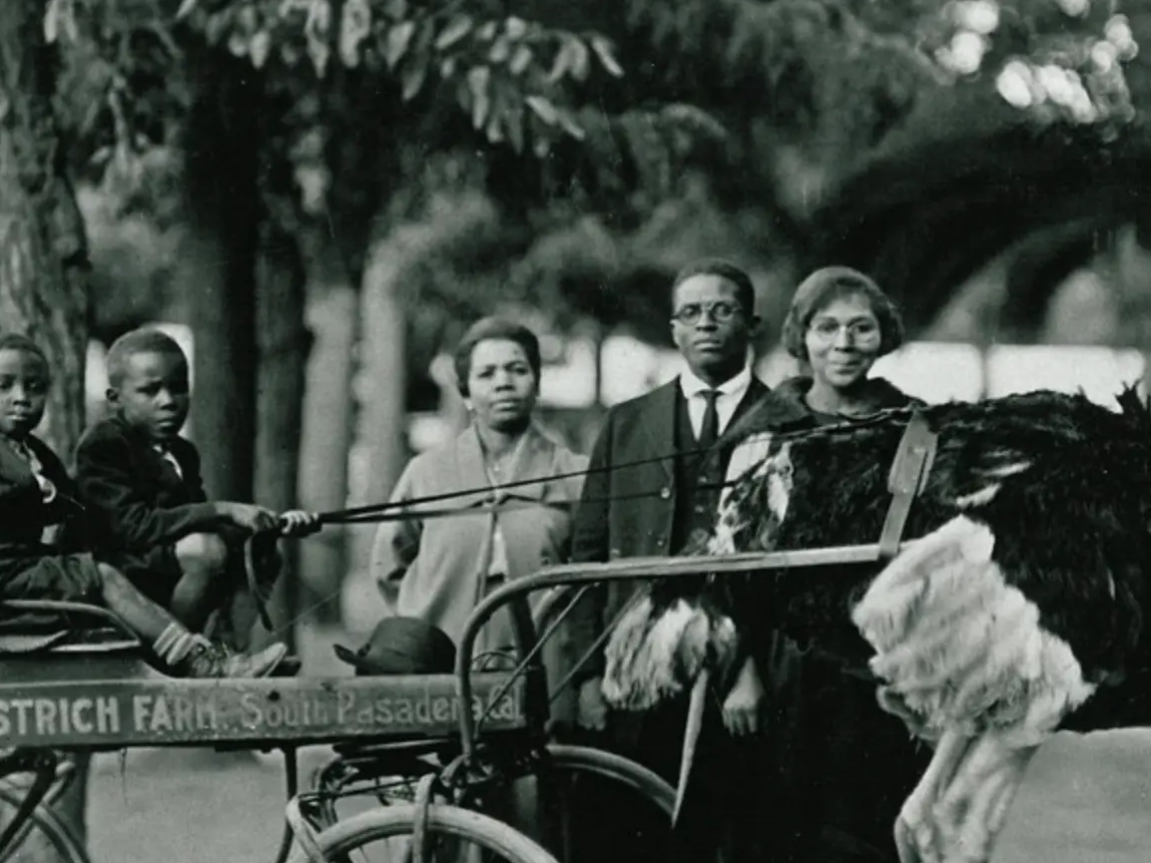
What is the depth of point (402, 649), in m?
5.945
